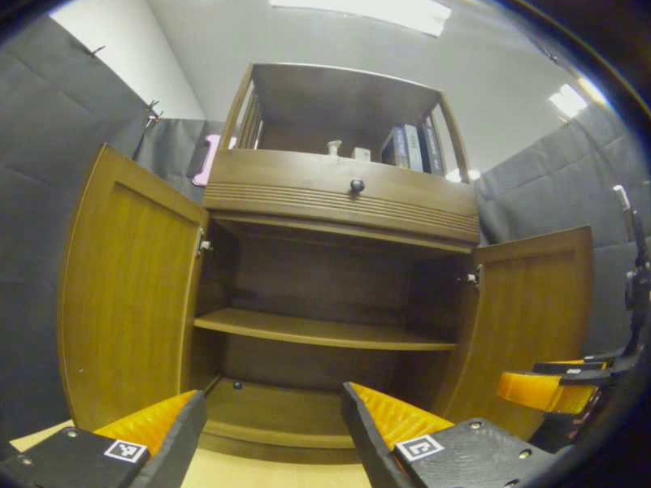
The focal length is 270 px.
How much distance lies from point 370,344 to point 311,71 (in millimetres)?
871

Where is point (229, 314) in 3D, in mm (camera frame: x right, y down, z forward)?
(-230, 197, 578)

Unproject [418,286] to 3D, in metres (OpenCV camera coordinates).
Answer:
(0.308, 0.147, 0.794)

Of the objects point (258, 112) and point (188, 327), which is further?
point (258, 112)

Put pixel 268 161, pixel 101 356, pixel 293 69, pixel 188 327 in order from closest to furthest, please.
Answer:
pixel 101 356
pixel 188 327
pixel 268 161
pixel 293 69

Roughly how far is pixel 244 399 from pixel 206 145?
4.188 ft

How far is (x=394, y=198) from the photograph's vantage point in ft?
1.724

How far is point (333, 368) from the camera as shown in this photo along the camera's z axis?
786mm

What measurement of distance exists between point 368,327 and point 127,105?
154.7 centimetres

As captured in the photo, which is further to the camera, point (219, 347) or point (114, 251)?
point (219, 347)

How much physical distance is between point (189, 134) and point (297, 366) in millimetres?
1344

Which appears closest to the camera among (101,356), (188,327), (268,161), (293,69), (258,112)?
(101,356)

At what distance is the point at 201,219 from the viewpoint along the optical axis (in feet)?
1.435

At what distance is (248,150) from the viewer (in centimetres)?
51.5

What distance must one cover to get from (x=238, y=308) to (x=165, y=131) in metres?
1.158

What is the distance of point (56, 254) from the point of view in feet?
1.734

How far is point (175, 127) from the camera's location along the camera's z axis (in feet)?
3.651

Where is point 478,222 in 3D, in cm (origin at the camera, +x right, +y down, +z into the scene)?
(36.3, -6.1, 53.2)

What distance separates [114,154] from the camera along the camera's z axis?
197 mm

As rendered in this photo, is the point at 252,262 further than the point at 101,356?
Yes

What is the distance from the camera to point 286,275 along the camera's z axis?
2.650ft

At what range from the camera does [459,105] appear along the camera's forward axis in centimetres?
188.2

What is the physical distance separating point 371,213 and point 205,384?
0.645m
